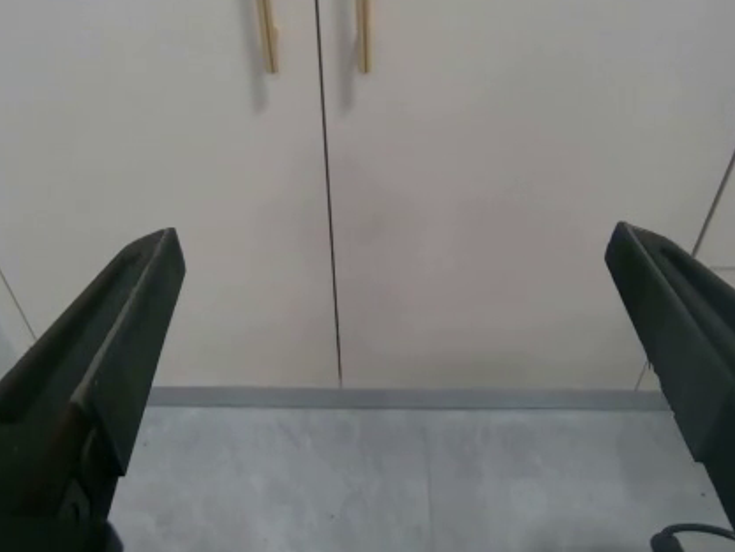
**Estimate the real-world distance between the point at (x=293, y=270) and the point at (x=263, y=34). (in cm) Roughly is fine. Say it as you would aloud.**
Twenty-seven centimetres

**From the point at (x=237, y=394), how far is the point at (x=610, y=401) (cm)? Roughly is fine. Say it as you would aloud.**
Fifty-seven centimetres

**The point at (x=277, y=305) and the point at (x=237, y=394): which of them is farther from the lens?**
The point at (x=237, y=394)

**How far is the point at (x=148, y=99) from me, looking through this camera (cm)? Roughly is fine. Say it as you would aloud.**
Fifty-four centimetres

